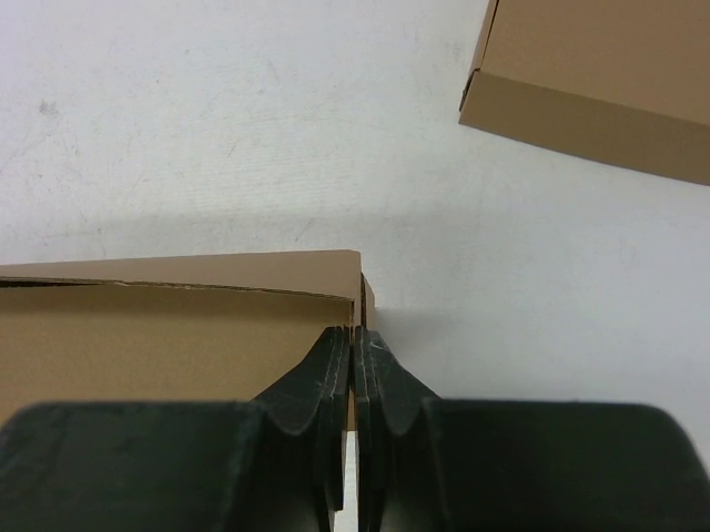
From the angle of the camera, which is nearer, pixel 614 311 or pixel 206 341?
pixel 206 341

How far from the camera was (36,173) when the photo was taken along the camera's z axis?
1.281 feet

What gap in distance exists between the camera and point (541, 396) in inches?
12.93

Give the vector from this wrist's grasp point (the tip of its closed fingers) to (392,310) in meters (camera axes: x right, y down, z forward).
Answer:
(0.034, 0.018, 0.197)

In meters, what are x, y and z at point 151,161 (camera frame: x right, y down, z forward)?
(-0.179, -0.092, 0.386)

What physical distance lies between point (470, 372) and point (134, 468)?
33.1cm

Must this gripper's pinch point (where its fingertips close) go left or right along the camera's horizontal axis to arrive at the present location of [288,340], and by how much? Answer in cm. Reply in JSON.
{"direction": "left", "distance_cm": 2.2}

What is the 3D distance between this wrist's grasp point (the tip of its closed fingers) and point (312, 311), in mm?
27

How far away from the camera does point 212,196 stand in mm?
376

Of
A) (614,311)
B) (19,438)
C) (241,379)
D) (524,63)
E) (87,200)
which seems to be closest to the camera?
(19,438)

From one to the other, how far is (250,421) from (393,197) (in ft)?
1.12

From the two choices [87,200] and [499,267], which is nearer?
[499,267]

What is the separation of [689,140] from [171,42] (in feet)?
1.45

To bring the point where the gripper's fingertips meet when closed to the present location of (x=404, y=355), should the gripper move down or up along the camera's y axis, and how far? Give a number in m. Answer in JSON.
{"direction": "down", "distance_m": 0.052}

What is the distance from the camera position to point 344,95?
0.39 metres

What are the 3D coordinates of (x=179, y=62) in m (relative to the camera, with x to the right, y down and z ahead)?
(-0.161, -0.188, 0.402)

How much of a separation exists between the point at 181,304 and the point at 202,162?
238 mm

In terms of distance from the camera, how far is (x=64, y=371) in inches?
6.96

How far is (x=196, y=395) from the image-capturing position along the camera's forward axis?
0.561 feet

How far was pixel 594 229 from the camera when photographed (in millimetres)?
350

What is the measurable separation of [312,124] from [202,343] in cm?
26.0

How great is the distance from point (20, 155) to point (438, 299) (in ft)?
1.30

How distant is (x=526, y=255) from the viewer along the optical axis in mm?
349

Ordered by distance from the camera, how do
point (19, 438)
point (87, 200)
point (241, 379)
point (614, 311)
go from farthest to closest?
point (87, 200), point (614, 311), point (241, 379), point (19, 438)

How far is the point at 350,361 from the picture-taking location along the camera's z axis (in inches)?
4.65

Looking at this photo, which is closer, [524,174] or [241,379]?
[241,379]

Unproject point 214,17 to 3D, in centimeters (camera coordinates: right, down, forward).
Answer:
(-13.1, -23.4, 40.9)
